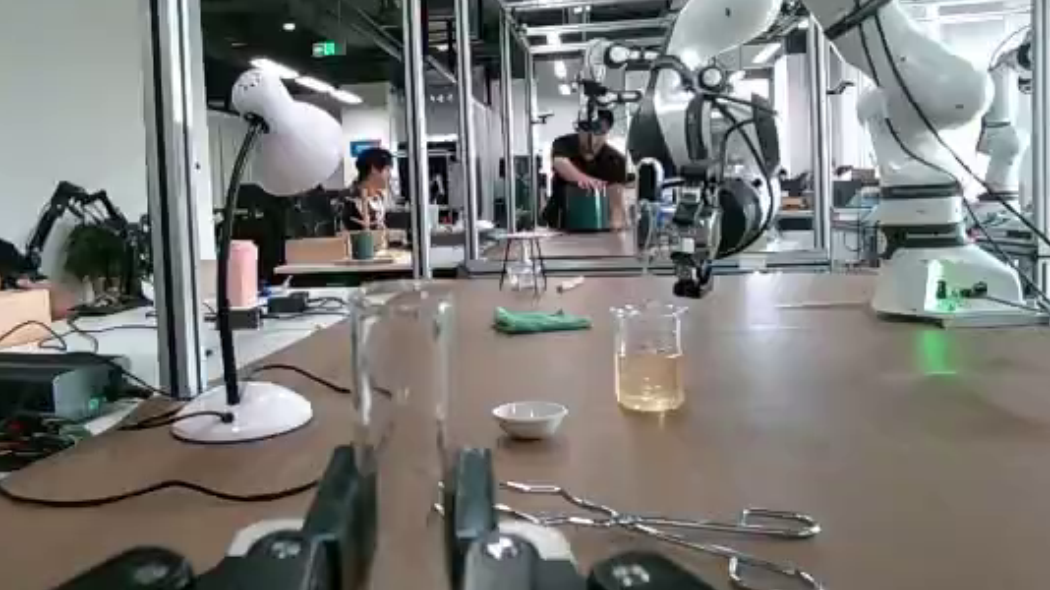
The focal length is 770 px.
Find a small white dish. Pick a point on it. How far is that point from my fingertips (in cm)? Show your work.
Where the fingertips would meet: pixel (415, 486), depth: about 15.6 cm
Small white dish: pixel (524, 419), depth: about 66.9 cm
Forward = object depth - fingertip depth = 66.9 - 15.6 = 51.3 cm
Right of the fingertips: about 6.8 cm
Down from the fingertips: about 10.8 cm
Total distance = sqrt(forward^2 + right^2 + down^2) = sqrt(51.3^2 + 6.8^2 + 10.8^2) = 52.9 cm
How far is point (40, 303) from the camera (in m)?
1.441
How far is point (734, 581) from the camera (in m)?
0.415
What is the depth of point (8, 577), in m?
0.461
